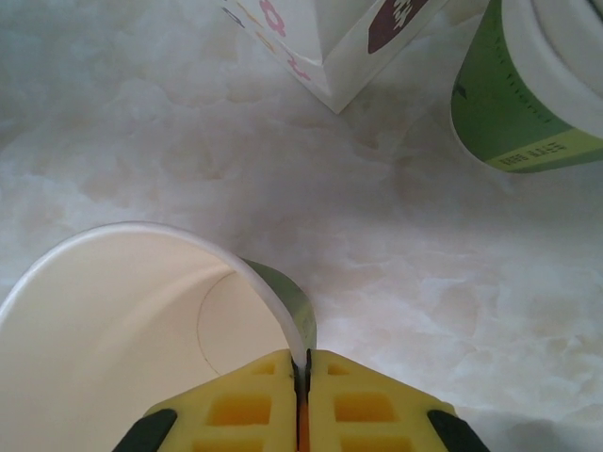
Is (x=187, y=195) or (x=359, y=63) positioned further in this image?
(x=187, y=195)

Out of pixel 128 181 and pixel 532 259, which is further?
pixel 128 181

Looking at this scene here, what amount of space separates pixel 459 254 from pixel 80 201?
0.701 ft

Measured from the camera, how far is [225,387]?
71 millimetres

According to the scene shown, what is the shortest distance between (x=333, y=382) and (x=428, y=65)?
0.18 m

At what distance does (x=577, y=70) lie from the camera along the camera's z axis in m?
0.08

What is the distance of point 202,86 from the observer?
0.21m

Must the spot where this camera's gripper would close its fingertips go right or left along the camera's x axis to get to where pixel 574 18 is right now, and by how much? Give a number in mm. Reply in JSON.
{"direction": "right", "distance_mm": 51}

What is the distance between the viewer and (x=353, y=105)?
7.72 inches

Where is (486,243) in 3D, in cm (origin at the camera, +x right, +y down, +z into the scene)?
(9.3, 0.7, 18.5)

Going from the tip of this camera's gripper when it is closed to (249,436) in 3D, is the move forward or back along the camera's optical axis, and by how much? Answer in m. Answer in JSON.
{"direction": "back", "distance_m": 0.036}

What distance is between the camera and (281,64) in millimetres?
201

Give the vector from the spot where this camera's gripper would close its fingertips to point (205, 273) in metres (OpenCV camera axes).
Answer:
(-0.042, -0.016, 0.068)

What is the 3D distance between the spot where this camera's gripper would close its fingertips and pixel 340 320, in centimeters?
10.3

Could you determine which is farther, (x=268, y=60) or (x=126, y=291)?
(x=268, y=60)

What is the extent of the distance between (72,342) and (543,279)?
202mm

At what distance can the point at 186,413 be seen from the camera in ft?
0.20

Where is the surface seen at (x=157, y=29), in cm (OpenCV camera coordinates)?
(-8.3, -11.6, 21.3)

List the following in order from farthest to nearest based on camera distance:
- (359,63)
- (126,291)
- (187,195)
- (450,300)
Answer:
(187,195) > (450,300) > (359,63) > (126,291)

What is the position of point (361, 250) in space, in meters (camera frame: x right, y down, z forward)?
(0.031, 0.010, 0.193)

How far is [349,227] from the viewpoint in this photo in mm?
195

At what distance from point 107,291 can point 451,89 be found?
0.596ft

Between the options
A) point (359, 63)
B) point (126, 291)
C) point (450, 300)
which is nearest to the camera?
point (126, 291)

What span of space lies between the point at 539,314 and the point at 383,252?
3.19 inches

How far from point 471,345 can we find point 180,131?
7.58 inches

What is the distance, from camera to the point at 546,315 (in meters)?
0.18

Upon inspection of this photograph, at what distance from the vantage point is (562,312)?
17.9 cm
